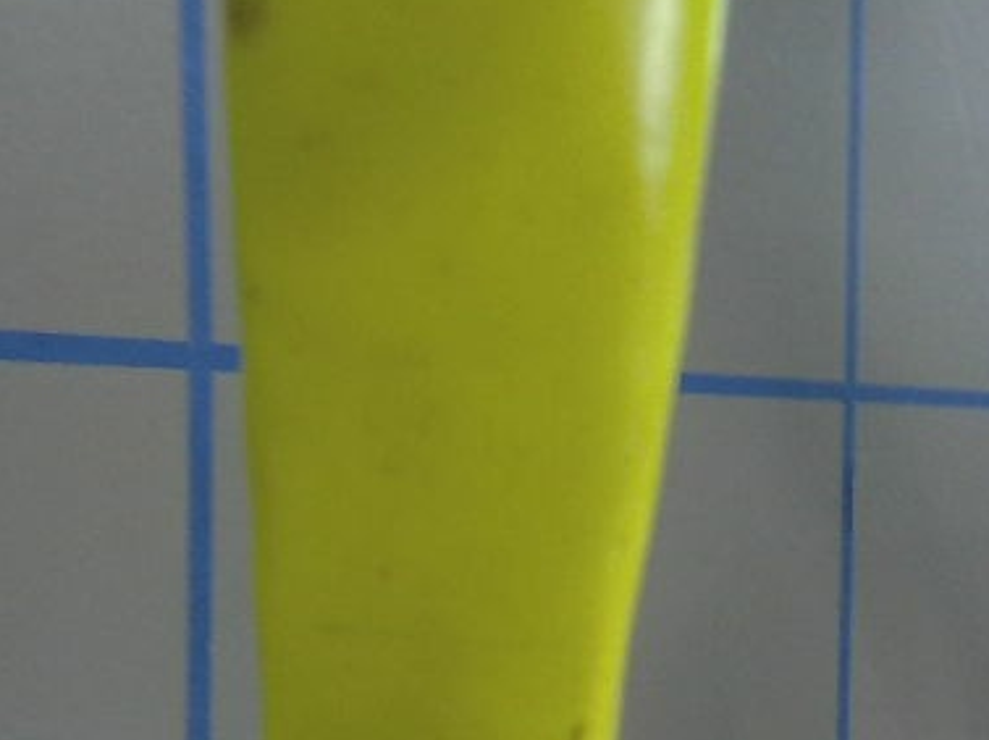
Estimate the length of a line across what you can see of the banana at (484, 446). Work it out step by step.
Physical size ≈ 4.5 cm
Edge pixels: (250, 446), (665, 446)
Size in pixels = 665 − 250 = 415 px
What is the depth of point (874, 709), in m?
0.696
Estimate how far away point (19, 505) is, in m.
0.400
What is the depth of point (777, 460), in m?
0.634
